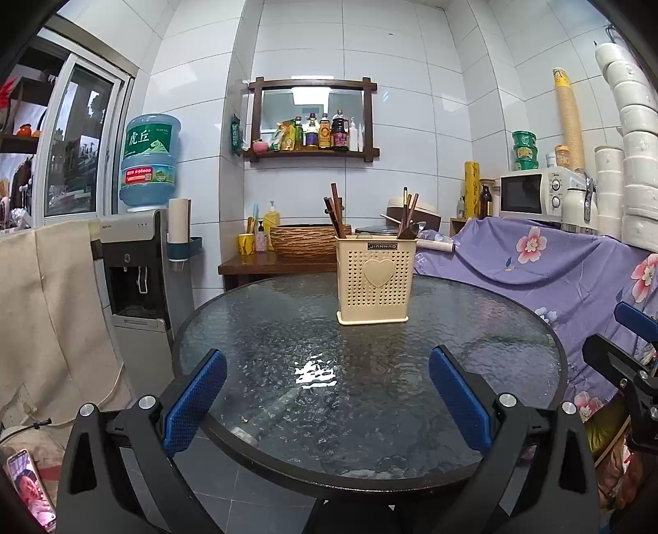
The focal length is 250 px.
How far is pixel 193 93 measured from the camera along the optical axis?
83.6 centimetres

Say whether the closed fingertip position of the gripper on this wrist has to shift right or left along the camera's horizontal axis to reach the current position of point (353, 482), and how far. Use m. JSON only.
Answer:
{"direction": "right", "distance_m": 0.020}

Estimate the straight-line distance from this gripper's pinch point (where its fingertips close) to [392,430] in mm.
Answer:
152

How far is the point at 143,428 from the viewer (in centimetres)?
5.2

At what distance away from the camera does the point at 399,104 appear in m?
1.279

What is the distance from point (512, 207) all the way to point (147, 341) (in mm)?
1777

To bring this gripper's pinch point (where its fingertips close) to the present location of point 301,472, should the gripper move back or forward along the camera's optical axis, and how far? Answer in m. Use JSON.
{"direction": "forward", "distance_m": 0.025}

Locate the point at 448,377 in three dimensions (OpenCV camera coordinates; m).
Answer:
(0.049, 0.041, 0.089)

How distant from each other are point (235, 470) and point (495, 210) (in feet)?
5.650

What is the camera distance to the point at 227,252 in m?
1.121

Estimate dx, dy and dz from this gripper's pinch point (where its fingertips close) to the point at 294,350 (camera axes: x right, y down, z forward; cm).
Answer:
(-5.1, 7.6, 23.4)

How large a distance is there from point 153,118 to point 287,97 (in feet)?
2.839

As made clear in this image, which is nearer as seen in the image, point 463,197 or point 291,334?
point 291,334

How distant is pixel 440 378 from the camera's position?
9.7 cm

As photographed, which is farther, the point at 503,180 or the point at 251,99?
the point at 251,99

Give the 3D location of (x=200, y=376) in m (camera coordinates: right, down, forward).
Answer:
(-0.052, 0.041, 0.087)

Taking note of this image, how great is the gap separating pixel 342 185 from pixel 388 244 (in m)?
1.085

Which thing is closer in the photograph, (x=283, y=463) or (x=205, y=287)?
(x=283, y=463)

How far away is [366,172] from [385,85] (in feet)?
2.106

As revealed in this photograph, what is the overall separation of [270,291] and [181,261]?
448 mm

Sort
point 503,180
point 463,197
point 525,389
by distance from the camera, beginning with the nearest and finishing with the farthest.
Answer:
1. point 525,389
2. point 503,180
3. point 463,197

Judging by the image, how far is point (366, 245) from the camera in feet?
1.361

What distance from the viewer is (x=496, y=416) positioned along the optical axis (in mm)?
60

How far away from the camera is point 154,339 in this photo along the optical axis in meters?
0.805

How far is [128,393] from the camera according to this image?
81.0cm

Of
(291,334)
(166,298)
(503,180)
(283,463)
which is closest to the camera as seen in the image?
(283,463)

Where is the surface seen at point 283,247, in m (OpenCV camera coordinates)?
(-0.192, -0.124, 1.070)
